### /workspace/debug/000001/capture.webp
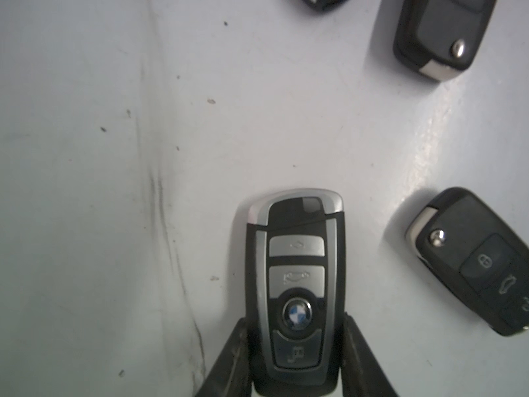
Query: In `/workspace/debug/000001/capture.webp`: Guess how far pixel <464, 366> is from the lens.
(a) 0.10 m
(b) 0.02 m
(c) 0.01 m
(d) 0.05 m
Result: (a) 0.10 m
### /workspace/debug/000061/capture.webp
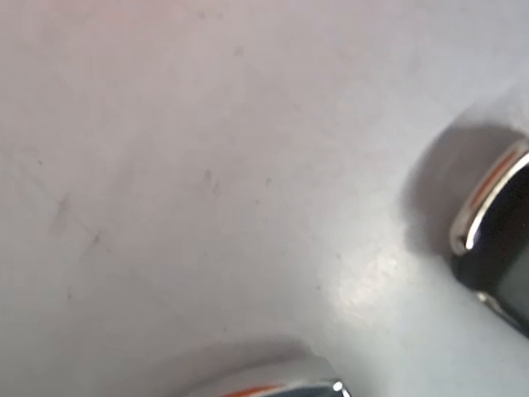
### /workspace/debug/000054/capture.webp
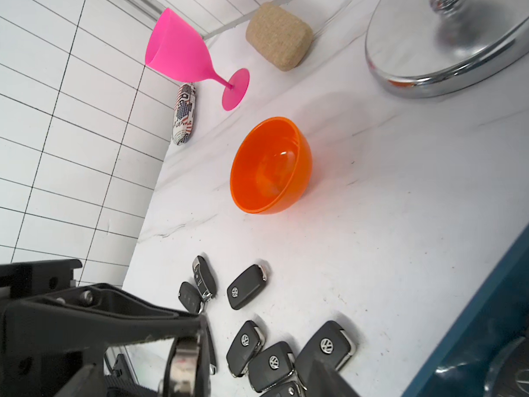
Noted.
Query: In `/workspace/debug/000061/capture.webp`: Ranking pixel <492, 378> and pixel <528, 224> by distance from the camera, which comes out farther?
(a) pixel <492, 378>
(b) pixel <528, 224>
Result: (a) pixel <492, 378>
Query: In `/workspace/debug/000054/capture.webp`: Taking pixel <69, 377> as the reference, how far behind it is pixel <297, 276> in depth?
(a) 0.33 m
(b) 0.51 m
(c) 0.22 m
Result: (c) 0.22 m
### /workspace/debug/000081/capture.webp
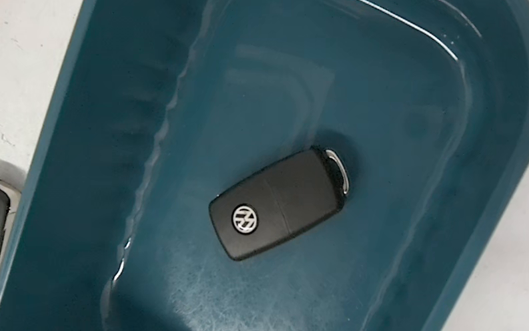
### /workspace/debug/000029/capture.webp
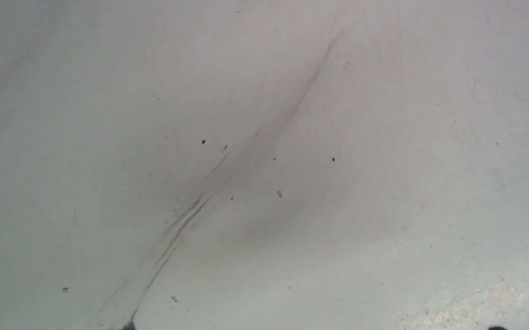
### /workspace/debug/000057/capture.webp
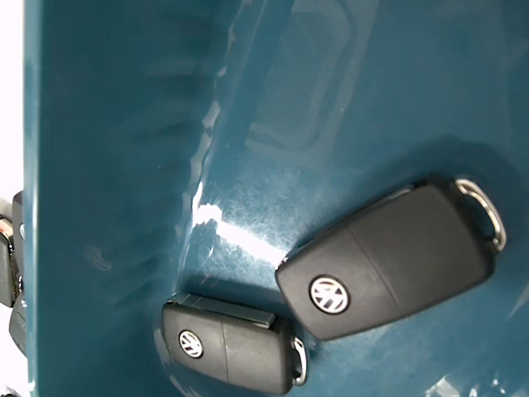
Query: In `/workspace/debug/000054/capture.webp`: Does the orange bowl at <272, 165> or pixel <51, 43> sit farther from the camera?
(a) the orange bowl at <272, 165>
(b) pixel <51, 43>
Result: (b) pixel <51, 43>
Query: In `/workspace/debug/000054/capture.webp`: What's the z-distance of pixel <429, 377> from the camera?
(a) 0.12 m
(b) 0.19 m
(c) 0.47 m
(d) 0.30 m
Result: (b) 0.19 m
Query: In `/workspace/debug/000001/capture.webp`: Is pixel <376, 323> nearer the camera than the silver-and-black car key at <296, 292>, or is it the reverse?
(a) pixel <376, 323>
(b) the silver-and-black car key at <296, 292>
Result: (b) the silver-and-black car key at <296, 292>
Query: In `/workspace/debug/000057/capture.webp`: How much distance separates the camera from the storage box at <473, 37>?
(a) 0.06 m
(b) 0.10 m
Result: (b) 0.10 m
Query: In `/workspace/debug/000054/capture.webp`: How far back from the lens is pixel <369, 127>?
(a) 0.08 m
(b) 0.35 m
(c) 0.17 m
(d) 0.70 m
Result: (b) 0.35 m
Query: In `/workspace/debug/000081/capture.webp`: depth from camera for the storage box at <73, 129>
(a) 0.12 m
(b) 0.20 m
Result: (b) 0.20 m
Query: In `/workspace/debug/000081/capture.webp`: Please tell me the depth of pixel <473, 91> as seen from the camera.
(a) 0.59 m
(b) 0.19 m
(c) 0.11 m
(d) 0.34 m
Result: (b) 0.19 m
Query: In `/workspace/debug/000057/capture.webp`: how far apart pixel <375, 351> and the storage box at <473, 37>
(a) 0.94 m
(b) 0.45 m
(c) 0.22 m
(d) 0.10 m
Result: (d) 0.10 m
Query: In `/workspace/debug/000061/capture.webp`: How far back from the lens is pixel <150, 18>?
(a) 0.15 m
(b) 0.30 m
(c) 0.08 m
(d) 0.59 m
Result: (c) 0.08 m
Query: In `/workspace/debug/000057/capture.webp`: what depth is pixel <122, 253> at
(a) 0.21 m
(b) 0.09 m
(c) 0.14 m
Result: (c) 0.14 m
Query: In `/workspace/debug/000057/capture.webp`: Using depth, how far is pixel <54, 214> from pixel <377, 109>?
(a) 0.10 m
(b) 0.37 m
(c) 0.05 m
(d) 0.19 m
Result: (a) 0.10 m
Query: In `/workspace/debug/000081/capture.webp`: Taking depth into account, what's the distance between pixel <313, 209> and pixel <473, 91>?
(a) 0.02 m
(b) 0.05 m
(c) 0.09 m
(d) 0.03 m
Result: (c) 0.09 m
